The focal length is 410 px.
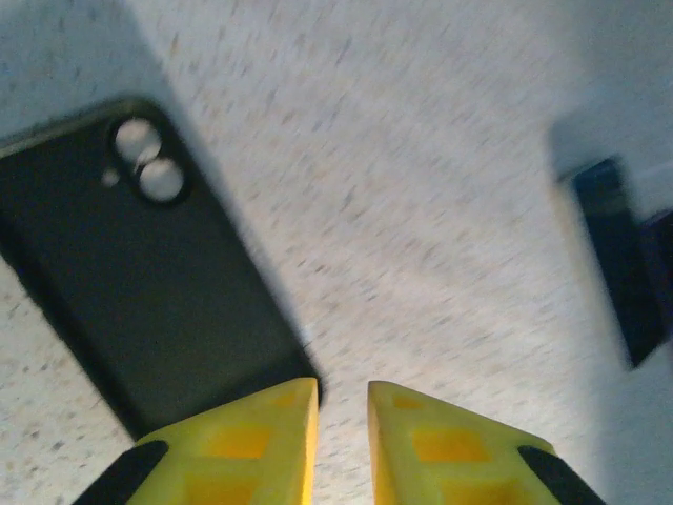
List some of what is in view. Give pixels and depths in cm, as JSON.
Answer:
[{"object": "black phone case", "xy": [126, 284], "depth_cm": 15.7}]

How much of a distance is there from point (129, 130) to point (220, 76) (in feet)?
0.157

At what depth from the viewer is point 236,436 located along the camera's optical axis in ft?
0.237

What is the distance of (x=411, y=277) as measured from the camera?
0.219m

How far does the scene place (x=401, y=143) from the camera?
8.90 inches

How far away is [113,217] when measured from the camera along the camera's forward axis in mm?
157

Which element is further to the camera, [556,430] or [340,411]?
[556,430]

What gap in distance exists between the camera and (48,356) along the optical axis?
14.5cm

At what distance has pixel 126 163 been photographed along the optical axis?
0.162 metres

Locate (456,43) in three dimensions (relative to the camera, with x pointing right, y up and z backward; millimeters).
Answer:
(76, 131, -255)

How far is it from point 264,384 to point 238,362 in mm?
15

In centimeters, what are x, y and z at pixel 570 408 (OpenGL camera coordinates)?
(15.2, -10.2, -26.3)

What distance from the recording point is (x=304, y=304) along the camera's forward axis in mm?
190

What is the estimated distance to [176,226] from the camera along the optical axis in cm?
16.7

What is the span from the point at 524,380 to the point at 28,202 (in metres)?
0.265

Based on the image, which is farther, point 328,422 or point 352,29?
point 352,29

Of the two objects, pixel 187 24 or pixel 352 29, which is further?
pixel 352 29

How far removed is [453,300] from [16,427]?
200 millimetres
